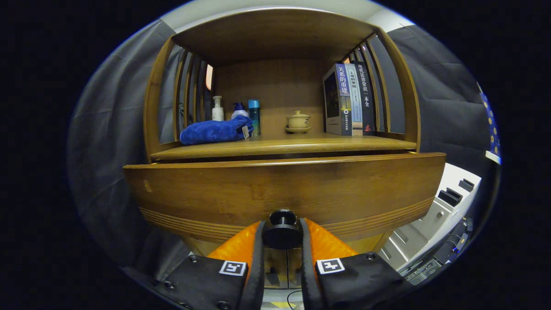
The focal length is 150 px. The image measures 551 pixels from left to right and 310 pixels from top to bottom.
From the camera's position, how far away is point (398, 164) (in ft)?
0.487

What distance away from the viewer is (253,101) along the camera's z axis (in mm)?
502

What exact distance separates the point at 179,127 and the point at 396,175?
1.614ft

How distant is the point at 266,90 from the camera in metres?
0.557

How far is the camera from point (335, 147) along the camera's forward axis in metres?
0.216

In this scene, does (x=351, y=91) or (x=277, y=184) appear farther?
(x=351, y=91)

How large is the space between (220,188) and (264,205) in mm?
57

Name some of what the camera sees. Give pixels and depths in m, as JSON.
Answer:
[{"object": "blue towel", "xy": [215, 130], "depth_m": 0.336}, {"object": "small lidded cup", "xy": [298, 120], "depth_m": 0.475}, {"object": "drawer", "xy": [282, 190], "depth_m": 0.162}, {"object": "countertop", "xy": [282, 146], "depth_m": 0.225}]

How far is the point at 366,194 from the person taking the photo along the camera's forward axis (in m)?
0.159

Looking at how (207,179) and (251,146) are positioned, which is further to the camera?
(251,146)

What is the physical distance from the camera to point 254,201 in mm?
167

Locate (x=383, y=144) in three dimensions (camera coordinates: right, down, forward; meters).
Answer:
(0.190, -0.025, 0.215)

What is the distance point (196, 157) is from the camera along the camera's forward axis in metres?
0.239

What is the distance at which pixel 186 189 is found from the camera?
0.554 feet

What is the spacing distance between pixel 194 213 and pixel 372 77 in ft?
1.840

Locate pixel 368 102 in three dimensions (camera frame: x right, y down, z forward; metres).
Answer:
(0.268, -0.181, 0.349)

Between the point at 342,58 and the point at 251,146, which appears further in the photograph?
the point at 342,58

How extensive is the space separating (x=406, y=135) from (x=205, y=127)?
48.1cm
